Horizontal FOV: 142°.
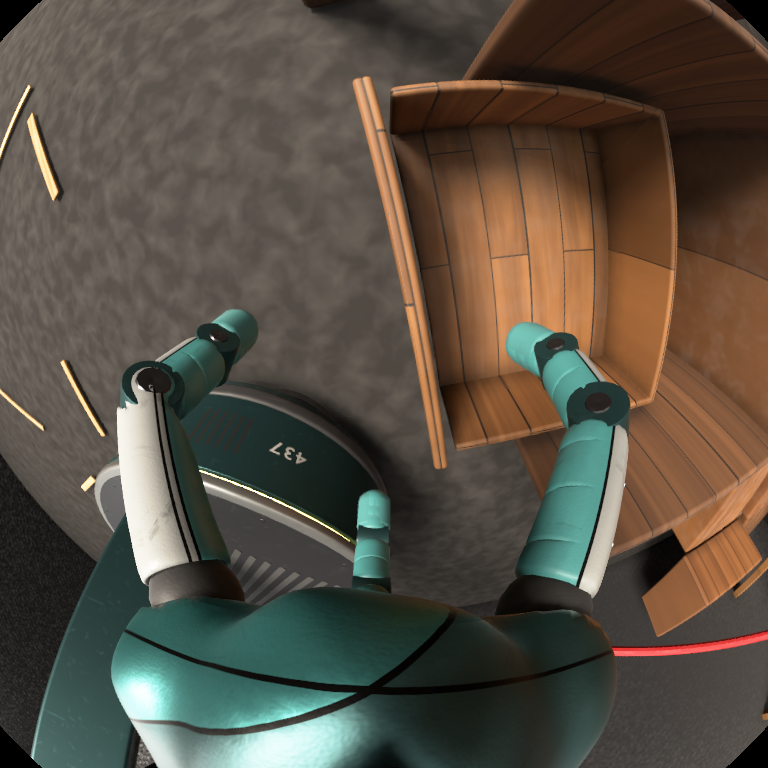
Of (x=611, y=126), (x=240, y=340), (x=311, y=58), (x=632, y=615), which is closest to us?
(x=240, y=340)

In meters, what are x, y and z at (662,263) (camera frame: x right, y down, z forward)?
(0.294, -0.127, 0.215)

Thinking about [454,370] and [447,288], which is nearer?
[447,288]

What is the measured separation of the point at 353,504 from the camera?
39.1 centimetres

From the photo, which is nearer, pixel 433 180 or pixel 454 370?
pixel 433 180

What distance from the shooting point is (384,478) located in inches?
24.05

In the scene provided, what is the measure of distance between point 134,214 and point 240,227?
21.5 centimetres

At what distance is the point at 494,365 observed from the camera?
15.70 inches

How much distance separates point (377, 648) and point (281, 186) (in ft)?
1.48

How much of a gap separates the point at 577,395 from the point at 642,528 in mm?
246

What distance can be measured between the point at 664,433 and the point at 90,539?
234.7 centimetres

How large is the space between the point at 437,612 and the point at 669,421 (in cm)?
43.0

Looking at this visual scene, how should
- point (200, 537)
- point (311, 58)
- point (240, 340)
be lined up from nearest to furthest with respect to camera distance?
1. point (200, 537)
2. point (240, 340)
3. point (311, 58)

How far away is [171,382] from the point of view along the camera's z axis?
6.8 cm

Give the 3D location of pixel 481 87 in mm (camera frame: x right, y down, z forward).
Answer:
(72, -218, 145)

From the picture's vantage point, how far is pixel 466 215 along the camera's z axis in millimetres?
302

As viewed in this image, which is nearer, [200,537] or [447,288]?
[200,537]

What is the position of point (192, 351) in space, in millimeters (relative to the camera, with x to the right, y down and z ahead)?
(-58, -10, 82)

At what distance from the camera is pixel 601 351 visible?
1.256 ft

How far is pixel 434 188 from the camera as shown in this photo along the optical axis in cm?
28.8

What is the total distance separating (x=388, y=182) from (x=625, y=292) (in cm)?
32.6

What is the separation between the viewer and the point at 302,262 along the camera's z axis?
0.40m

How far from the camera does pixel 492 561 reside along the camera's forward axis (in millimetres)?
826
